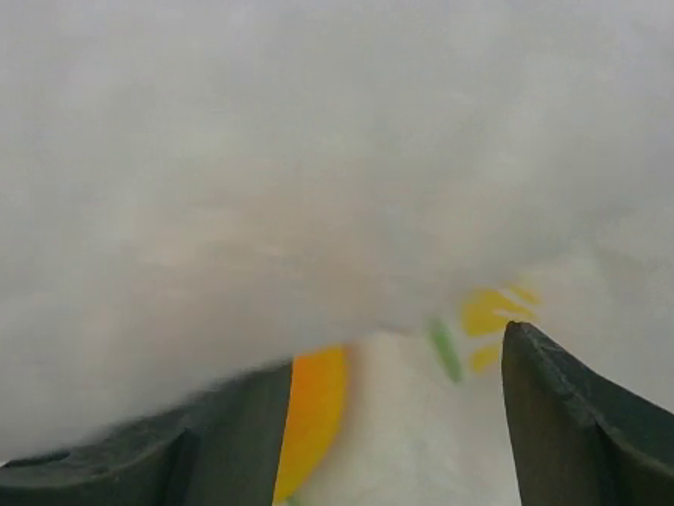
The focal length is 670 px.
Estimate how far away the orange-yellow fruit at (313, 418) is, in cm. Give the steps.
Physical size ≈ 5.4 cm
Edges: (304, 481), (323, 351)
Size in pixels = √((323 - 304)² + (481 - 351)²) = 131 px
Depth = focal length · physical size / size in pixels = 670 · 5.4 / 131 = 27.6 cm
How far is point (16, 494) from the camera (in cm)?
4.5
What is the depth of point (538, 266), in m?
0.26
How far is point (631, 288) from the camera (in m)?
0.25
